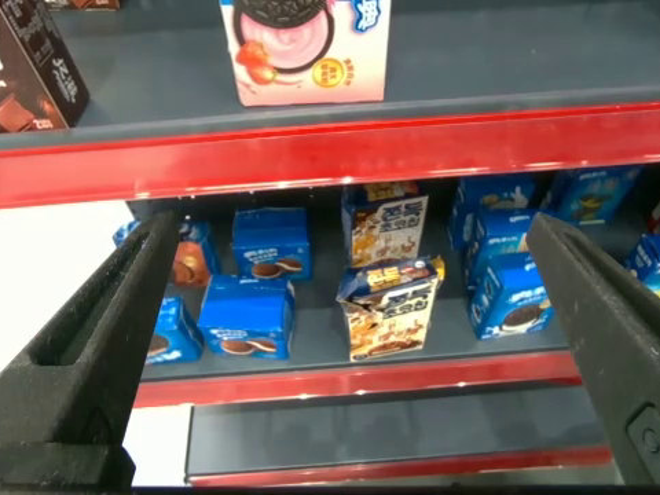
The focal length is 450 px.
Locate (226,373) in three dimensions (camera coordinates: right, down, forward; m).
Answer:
(-0.139, 0.168, 0.592)

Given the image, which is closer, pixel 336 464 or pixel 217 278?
pixel 217 278

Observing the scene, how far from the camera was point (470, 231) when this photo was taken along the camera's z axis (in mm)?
645

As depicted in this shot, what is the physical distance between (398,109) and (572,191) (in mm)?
490

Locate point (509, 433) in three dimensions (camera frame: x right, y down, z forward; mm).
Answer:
(372, 387, 932)

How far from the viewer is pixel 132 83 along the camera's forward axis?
0.313 meters

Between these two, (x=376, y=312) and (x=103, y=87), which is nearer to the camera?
(x=103, y=87)

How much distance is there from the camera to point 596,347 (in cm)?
9.7

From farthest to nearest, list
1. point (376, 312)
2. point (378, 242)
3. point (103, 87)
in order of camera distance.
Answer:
point (378, 242), point (376, 312), point (103, 87)

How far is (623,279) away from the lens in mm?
98

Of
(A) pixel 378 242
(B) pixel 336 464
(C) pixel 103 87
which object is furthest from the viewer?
(B) pixel 336 464

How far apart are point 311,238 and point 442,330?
24.3cm

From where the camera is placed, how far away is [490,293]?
0.565 m

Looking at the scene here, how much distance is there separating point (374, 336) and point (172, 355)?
267mm

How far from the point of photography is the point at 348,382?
0.606 meters

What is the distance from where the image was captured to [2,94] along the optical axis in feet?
0.847

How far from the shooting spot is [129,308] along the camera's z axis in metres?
0.095

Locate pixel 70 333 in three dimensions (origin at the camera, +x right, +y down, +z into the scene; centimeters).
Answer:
(-5.0, 1.7, 8.5)

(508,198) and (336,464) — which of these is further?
(336,464)

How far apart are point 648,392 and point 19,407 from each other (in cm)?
10.7

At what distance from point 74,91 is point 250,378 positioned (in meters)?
0.417

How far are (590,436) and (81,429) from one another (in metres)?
1.097

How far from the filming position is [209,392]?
60.0 centimetres
